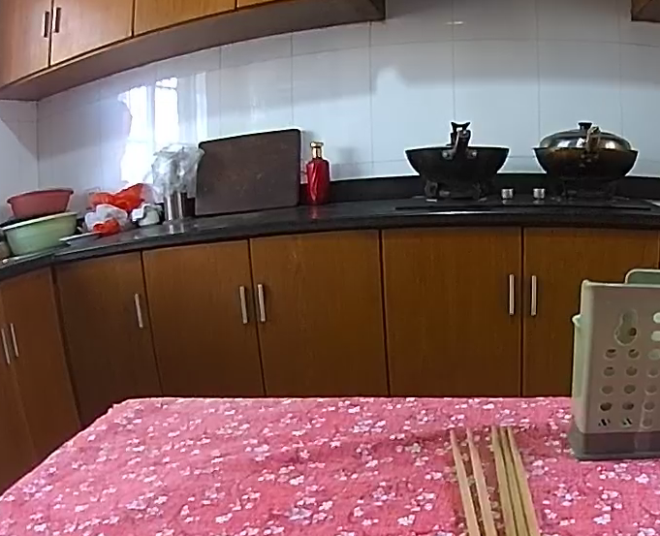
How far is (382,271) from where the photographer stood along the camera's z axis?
5.340ft

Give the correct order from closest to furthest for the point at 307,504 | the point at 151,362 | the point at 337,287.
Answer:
the point at 307,504, the point at 337,287, the point at 151,362

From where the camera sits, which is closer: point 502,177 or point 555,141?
point 555,141

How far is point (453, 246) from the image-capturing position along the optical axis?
1568 mm

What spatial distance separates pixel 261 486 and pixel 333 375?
1289 mm

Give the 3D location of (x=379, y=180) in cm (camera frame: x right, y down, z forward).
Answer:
(17.0, -31.9, 216.5)

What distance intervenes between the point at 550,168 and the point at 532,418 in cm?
136.3

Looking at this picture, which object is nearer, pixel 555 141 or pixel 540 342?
pixel 540 342

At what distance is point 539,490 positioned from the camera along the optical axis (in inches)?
14.82

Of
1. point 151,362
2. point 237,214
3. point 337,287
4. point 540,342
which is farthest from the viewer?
point 237,214

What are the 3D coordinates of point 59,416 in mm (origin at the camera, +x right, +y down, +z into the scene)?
(-962, 444, 1881)

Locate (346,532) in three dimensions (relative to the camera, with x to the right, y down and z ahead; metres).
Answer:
(0.006, 0.167, 0.354)

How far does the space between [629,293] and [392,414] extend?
0.833 ft

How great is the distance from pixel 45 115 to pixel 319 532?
275.7 centimetres

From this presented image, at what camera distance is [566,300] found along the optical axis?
1.505 meters

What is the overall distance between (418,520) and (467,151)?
143.6 cm

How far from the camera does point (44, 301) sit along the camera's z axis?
187.7 cm

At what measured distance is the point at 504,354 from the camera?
5.156 ft

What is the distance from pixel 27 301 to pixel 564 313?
5.447 ft

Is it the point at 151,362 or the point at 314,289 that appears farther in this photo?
the point at 151,362

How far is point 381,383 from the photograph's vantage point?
1.678m

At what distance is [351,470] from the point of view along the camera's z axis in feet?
1.458

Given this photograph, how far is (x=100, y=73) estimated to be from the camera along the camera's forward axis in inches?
92.07
